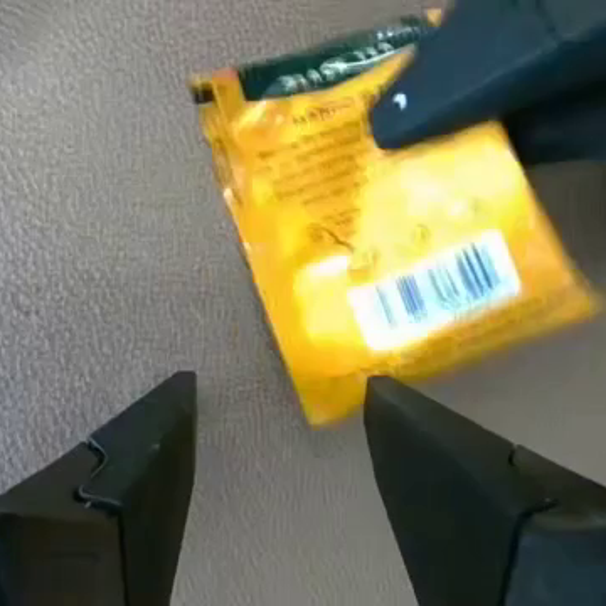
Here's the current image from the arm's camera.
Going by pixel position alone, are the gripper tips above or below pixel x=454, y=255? below
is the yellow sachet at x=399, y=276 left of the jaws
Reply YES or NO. NO
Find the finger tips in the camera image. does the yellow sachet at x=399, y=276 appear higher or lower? higher
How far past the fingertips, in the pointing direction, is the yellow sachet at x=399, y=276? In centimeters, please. 0.7
